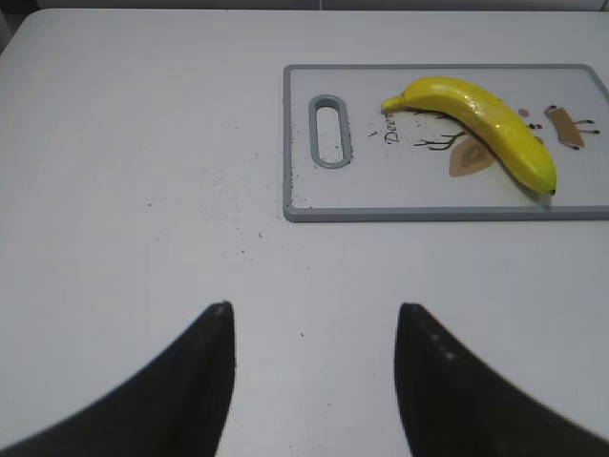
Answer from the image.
How much further away from here is the surface at (155, 46) than the surface at (73, 114)? (Unit: mm) Digits only. 80
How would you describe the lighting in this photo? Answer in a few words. Bright and fairly even
How far is the surface at (133, 442) from where the picture was taken? (Unit: mm) Digits only. 64
For this photo, is the cutting board at (304, 203) or the slot handle at (328, 129) closer to the camera? cutting board
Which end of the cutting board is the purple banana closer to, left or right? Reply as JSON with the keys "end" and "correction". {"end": "right", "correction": "The banana is yellow, not purple."}
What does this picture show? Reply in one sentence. A yellow banana lies on a grey-edged cutting board on a pale speckled surface, with two dark gripper fingers at the bottom of the view.
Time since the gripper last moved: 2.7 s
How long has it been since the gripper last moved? It has been 2.7 s since the gripper last moved.
